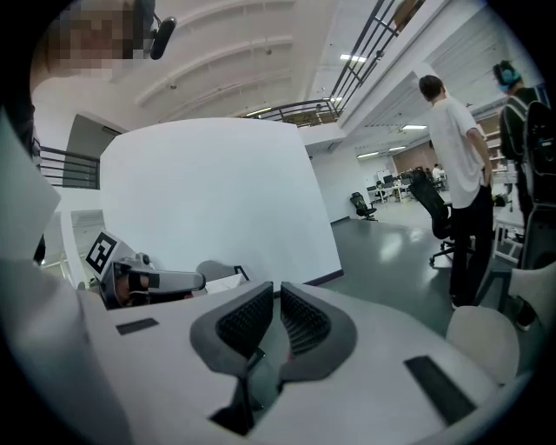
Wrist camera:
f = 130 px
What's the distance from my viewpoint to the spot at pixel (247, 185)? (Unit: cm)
149.0cm
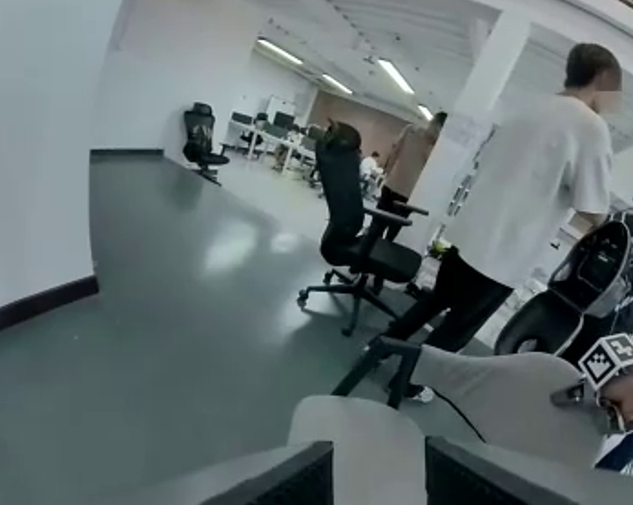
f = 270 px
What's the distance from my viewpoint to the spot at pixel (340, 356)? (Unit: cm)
138.2cm
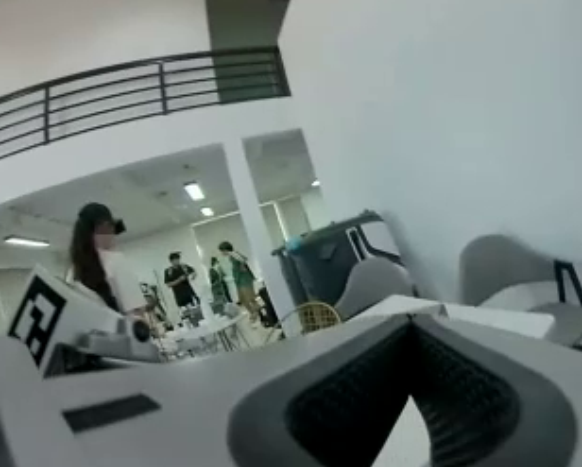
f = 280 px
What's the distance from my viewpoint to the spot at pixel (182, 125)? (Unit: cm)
352.5cm
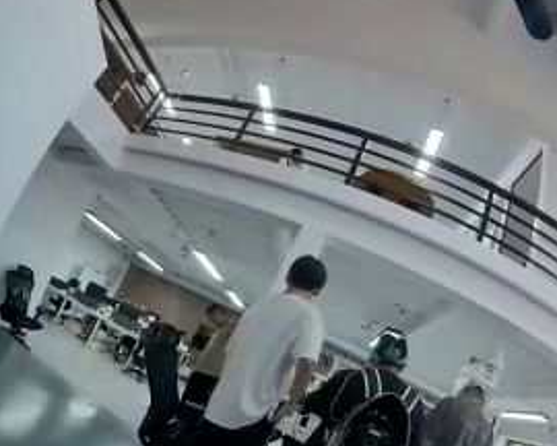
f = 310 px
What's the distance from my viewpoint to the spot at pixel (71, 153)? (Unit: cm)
395.9cm
